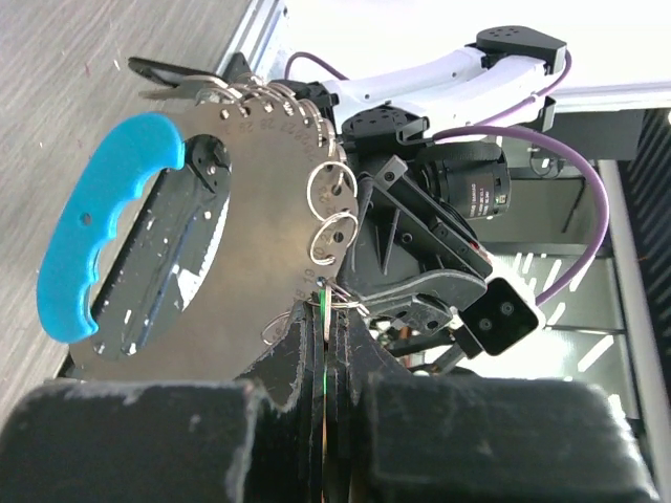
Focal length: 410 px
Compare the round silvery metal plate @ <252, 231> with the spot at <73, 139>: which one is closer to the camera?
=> round silvery metal plate @ <252, 231>
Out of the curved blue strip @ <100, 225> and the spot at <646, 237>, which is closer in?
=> curved blue strip @ <100, 225>
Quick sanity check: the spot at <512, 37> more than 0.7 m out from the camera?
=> no
